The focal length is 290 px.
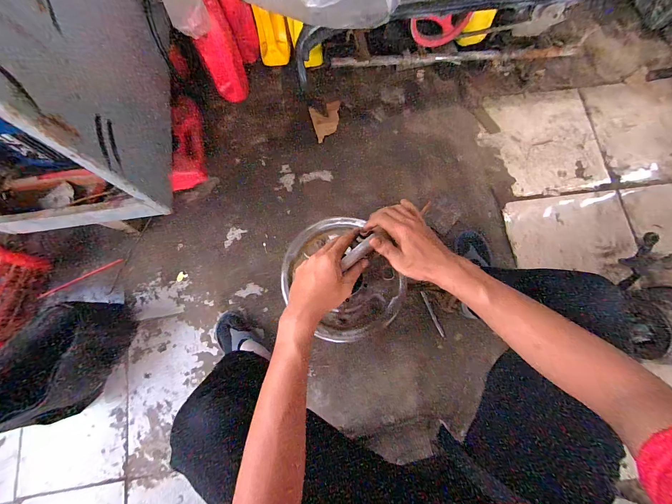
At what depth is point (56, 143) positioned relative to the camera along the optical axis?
1.406 ft

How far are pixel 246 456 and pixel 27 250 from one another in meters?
1.038

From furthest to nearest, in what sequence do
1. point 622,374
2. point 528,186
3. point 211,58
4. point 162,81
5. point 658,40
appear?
point 658,40, point 528,186, point 211,58, point 162,81, point 622,374

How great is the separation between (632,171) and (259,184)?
1.266 metres

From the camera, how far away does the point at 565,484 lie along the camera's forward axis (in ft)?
1.326

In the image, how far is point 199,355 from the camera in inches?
32.31

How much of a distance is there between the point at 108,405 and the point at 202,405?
0.606 meters

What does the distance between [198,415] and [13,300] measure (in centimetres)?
80.7

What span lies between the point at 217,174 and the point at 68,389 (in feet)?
2.301

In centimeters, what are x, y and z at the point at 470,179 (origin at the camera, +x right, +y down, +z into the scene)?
(44.6, -24.1, 95.0)

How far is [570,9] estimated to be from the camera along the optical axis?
0.881m

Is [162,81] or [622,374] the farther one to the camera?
[162,81]

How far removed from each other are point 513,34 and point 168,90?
1.081 metres

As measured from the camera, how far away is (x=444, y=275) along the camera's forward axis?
15.25 inches

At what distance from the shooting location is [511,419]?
0.469 m

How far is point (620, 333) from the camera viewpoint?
29.41 inches

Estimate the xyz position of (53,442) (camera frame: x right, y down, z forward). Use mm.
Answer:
(-749, 505, 762)

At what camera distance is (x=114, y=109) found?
0.566m

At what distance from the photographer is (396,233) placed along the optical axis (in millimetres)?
403

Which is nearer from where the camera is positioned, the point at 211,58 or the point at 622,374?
the point at 622,374

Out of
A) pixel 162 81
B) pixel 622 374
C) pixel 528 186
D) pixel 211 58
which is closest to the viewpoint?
pixel 622 374

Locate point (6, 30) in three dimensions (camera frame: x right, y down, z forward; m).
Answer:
(-0.433, -0.291, 0.378)
